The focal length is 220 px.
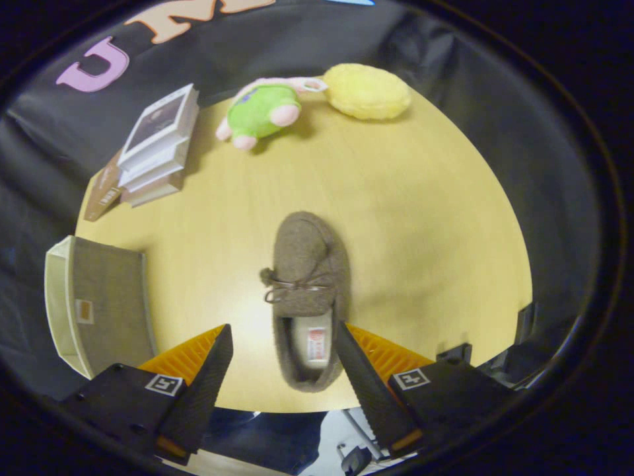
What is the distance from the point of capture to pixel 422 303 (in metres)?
0.26

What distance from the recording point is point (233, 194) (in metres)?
0.35

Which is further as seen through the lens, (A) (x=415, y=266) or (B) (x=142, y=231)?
(B) (x=142, y=231)

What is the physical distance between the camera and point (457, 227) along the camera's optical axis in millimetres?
287

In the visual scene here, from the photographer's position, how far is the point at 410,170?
1.067 ft

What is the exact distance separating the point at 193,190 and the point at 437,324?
0.50m

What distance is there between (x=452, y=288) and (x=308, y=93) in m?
0.55

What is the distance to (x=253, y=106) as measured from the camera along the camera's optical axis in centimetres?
28.0

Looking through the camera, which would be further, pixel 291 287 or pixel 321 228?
pixel 321 228

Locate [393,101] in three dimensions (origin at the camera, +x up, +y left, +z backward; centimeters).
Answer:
(27.6, -14.8, -29.3)

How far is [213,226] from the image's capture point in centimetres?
33.7

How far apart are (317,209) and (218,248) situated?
0.17 metres

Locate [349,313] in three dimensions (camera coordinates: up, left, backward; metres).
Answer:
(-0.113, -0.045, -0.270)

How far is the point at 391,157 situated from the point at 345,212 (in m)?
0.15

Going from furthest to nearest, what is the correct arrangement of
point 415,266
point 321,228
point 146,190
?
point 146,190 > point 415,266 > point 321,228

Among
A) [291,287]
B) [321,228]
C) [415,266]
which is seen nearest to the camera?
[291,287]

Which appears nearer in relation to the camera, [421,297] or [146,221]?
[421,297]

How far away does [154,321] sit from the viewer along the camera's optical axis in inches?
11.31

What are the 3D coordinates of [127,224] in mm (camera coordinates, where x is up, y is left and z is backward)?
(45, 451, -375)

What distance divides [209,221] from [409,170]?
0.36 m

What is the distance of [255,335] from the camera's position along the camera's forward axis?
271 mm

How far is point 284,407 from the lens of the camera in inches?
8.69

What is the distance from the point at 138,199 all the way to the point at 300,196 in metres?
0.38
